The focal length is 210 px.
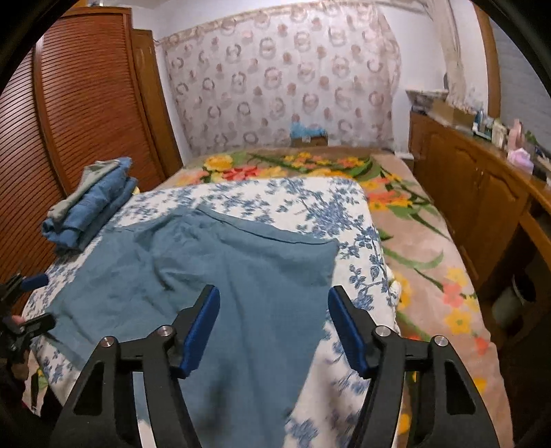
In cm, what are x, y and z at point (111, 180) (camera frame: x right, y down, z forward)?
(-35.2, -12.3, 35.4)

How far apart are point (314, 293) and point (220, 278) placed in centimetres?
10.4

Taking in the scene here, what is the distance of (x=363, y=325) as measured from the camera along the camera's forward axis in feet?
0.26

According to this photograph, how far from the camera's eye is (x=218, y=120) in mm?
1813

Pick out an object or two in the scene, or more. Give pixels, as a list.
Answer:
- louvred wardrobe (86,113)
- wooden sideboard (482,192)

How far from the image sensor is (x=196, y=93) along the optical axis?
1.65 m

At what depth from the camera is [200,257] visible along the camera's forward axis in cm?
26.0

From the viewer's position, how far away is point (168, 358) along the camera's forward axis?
61 millimetres

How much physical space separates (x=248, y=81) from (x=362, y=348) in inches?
81.45

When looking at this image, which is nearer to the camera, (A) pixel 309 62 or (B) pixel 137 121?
(B) pixel 137 121

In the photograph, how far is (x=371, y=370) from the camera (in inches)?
2.31

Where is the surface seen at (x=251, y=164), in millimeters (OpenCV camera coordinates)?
(-132, -436, 1229)

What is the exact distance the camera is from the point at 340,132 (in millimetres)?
1712

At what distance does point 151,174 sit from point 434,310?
147.7 cm

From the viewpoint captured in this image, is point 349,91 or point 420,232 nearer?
point 420,232

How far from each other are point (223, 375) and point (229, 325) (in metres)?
0.05

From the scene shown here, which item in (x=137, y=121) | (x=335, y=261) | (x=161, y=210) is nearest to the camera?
(x=335, y=261)

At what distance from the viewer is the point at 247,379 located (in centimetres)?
14.8
